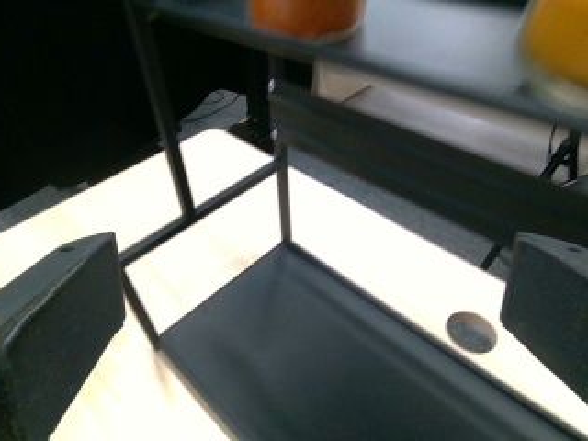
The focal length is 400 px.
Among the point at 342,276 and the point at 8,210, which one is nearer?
the point at 342,276

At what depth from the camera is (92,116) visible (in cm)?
128.6

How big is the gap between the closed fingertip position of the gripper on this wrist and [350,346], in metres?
0.300

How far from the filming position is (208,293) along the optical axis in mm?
436

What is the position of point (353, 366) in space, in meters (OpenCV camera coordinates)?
(0.055, 0.135, 0.371)

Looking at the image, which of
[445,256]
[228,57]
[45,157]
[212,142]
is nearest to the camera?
[445,256]

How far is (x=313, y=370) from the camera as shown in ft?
1.205

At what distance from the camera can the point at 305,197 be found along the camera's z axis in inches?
21.74

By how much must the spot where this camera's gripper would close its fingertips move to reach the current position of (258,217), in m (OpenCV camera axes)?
(-0.051, -0.010, 0.414)

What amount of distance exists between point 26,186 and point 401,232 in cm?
123.0

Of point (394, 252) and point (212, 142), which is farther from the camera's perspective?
point (212, 142)

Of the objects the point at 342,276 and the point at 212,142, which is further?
the point at 212,142

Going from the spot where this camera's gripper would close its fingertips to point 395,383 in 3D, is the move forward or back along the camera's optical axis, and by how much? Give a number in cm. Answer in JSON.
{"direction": "forward", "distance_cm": 24.7}

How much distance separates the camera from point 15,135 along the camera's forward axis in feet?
3.719

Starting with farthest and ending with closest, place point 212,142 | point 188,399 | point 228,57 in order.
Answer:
1. point 228,57
2. point 212,142
3. point 188,399

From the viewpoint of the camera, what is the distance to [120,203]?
548 millimetres

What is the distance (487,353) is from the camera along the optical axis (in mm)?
381

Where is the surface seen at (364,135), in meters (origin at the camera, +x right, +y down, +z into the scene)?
(0.048, -0.058, 0.274)

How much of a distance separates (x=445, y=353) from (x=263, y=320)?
17.6 centimetres

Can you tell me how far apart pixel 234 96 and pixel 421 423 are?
1.856 metres

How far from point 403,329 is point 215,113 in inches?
65.11

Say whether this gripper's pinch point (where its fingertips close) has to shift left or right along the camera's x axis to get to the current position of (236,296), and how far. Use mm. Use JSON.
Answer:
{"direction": "left", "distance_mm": 66}

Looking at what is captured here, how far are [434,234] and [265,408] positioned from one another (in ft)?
3.704

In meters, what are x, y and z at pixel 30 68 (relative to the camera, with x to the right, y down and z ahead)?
(-0.743, -0.428, 1.082)

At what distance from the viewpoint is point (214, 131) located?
2.282 ft

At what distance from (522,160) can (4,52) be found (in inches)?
71.32

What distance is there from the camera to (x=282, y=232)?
47.2cm
